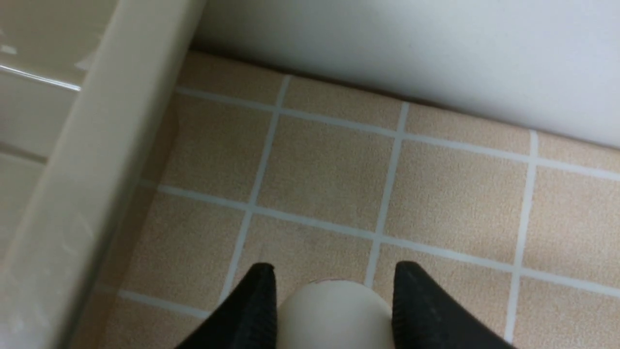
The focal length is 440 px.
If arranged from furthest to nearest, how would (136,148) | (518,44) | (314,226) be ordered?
(314,226), (518,44), (136,148)

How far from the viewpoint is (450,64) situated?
0.148m

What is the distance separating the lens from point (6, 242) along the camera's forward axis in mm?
153

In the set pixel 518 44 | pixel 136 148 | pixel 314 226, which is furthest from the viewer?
pixel 314 226

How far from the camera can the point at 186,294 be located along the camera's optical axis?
148mm

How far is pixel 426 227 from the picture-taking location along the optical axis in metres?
0.150

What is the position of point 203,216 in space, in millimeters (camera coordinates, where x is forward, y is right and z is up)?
(154, -41, -12)

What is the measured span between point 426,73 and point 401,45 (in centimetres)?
1.7

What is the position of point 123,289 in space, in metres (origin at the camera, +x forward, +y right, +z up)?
(0.148, -0.066, -0.036)

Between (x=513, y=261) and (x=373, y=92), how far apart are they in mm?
76

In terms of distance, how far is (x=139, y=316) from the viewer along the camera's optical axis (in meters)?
0.146

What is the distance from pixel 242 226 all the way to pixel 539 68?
0.109 metres

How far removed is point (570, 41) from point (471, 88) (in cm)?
4.0

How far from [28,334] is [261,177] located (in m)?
0.085

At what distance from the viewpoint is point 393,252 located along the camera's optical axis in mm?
149

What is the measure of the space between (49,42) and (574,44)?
0.177m

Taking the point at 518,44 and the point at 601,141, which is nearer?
the point at 518,44

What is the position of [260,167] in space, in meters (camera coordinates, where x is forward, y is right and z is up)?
(0.158, -0.021, 0.005)

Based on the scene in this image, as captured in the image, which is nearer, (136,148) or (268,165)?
(136,148)

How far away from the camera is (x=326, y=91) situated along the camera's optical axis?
0.164 m

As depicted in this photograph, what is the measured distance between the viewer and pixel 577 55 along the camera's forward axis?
12.6 cm

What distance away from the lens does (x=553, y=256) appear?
0.146m

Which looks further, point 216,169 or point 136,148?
point 216,169
